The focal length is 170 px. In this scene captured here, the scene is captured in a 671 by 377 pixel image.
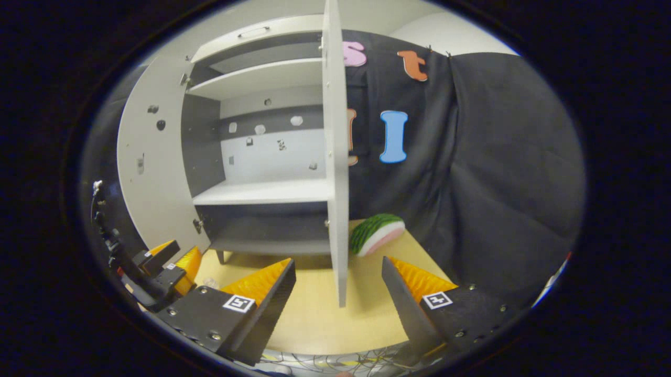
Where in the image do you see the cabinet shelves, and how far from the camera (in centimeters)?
(262, 192), 48.0 centimeters

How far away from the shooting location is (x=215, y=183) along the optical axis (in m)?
0.570

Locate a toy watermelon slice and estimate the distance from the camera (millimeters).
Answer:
(377, 232), 603 millimeters

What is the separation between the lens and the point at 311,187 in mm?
517

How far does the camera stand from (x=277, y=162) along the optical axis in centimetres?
66.7

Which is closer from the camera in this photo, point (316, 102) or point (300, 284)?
point (300, 284)

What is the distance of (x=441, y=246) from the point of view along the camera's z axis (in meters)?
0.902

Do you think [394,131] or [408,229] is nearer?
[394,131]

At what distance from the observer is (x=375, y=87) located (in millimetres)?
628

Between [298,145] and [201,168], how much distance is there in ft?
1.352

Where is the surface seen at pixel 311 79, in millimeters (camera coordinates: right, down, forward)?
(-99, -515, 522)

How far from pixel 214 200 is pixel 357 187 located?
62.8 cm

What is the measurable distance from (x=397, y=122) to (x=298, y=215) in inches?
26.82

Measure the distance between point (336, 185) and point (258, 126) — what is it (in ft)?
2.061

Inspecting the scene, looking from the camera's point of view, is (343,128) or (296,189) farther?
(296,189)

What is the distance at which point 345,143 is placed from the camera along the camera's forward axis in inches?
6.13

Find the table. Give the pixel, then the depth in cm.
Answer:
[315, 314], 36.6 cm

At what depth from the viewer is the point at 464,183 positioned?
709mm

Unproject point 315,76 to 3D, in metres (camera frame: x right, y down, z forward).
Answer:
(-0.078, -0.503, 0.485)

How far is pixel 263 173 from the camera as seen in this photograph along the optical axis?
674 millimetres
